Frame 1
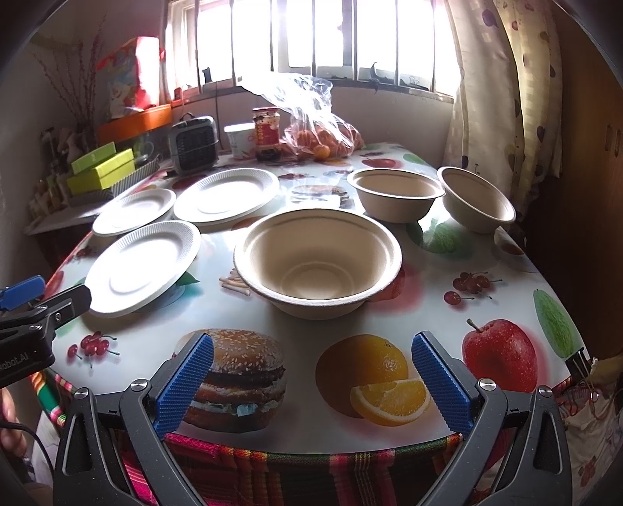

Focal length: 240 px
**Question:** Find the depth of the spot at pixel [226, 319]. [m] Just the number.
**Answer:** 0.187

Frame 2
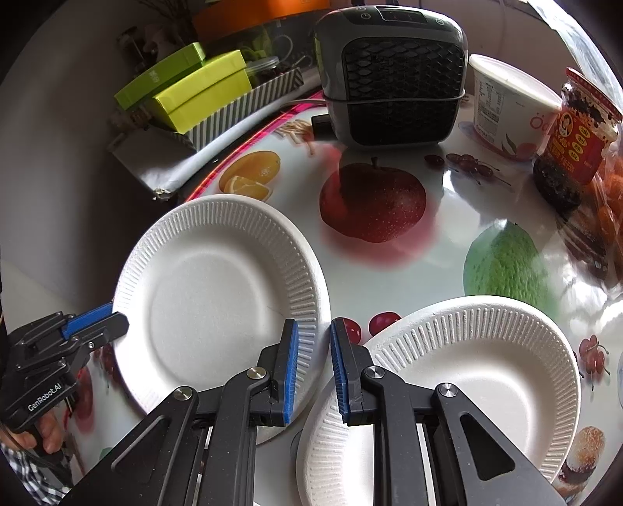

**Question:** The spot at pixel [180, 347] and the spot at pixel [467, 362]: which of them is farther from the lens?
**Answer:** spot at pixel [180, 347]

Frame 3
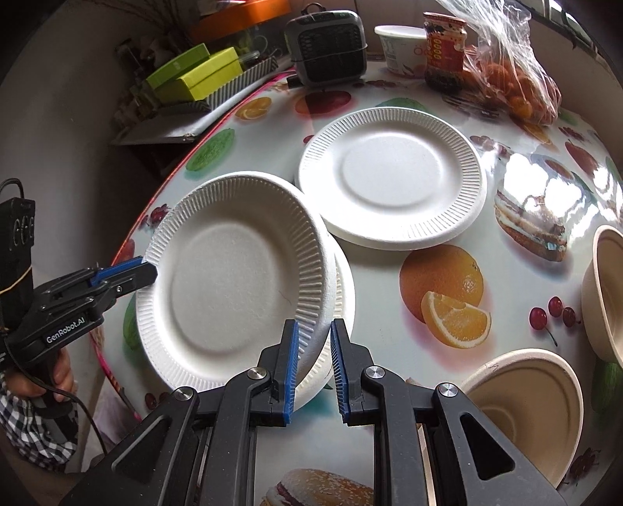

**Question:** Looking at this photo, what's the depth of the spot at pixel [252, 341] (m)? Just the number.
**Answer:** 0.145

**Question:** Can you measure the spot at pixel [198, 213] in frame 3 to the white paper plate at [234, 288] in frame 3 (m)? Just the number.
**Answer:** 0.073

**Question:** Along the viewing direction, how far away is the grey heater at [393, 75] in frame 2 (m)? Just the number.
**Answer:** 0.119

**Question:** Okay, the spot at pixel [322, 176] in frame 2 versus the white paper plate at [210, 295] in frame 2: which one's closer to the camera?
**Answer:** white paper plate at [210, 295] in frame 2

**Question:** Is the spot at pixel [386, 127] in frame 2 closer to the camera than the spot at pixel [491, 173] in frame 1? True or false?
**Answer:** true

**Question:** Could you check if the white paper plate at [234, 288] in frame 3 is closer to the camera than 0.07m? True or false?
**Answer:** false

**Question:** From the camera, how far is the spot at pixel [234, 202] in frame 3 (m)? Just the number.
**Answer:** 0.170

